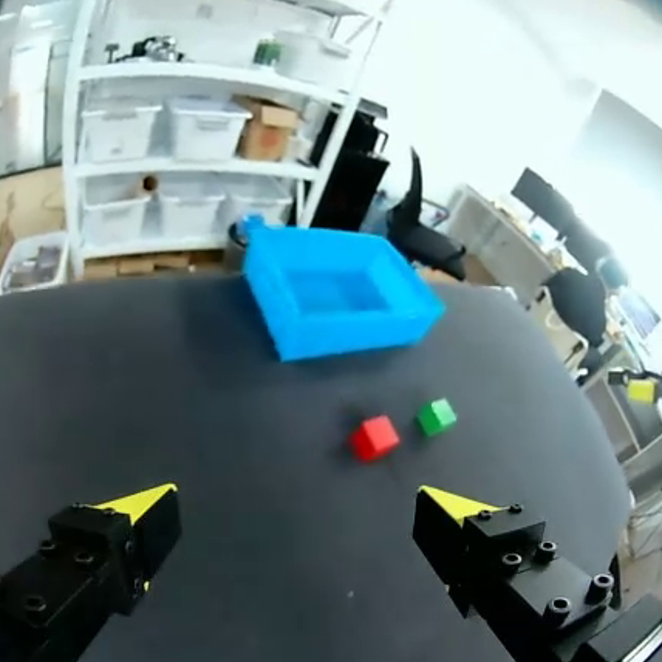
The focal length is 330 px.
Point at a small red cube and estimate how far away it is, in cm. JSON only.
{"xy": [373, 440], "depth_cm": 29.6}
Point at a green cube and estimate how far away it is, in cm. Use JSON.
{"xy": [435, 416], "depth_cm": 34.4}
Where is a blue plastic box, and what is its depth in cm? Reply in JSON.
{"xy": [336, 293], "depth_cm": 46.1}
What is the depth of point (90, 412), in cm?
25.0
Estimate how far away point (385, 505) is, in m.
0.29
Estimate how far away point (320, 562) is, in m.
0.24
